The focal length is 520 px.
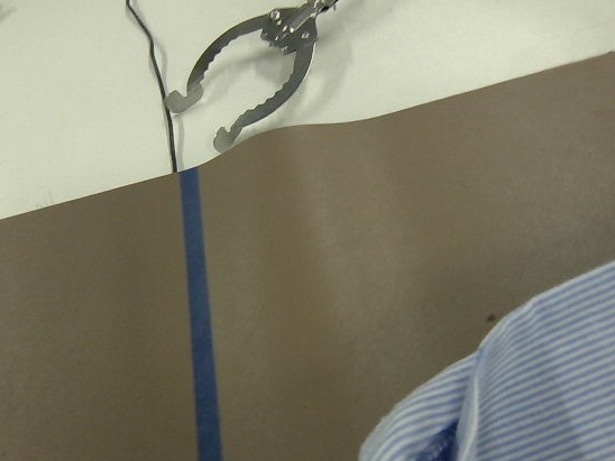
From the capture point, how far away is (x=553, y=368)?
0.18 meters

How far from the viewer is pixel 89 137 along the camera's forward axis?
45.2 cm

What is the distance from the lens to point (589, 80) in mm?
262

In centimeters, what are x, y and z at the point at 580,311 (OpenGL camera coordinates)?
(9.9, -2.9, -18.9)

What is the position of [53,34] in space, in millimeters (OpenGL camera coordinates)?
(-260, 201, -535)

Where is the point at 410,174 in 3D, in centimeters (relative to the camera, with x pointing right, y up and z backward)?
(5.0, 2.7, -25.4)

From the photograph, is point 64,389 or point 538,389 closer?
point 538,389

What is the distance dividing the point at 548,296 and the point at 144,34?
456 millimetres

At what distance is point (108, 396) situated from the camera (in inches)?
8.89

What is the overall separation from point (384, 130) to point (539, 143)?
2.94 inches

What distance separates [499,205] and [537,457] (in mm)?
108

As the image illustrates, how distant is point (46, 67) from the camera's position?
50.9 cm

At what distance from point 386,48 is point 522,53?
10.8cm

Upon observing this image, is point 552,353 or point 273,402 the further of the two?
point 273,402

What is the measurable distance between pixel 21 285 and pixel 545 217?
25.3 centimetres

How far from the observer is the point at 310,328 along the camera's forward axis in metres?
0.23

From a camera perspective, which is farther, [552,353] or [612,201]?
[612,201]

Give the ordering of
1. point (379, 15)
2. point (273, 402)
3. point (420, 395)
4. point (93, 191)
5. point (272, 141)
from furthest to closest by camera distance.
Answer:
1. point (379, 15)
2. point (93, 191)
3. point (272, 141)
4. point (273, 402)
5. point (420, 395)

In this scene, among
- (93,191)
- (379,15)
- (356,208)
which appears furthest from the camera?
(379,15)

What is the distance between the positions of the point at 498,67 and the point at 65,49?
40.8 cm

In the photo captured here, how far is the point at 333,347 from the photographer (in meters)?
0.22

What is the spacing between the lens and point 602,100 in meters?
0.26

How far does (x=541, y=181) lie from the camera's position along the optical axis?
0.24 meters
